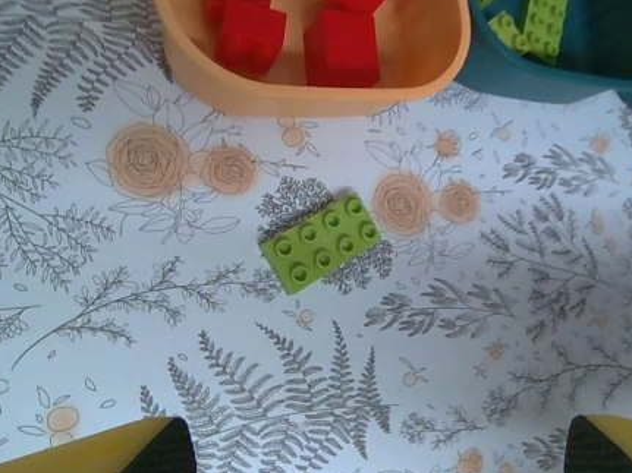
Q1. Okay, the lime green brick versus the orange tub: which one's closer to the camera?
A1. orange tub

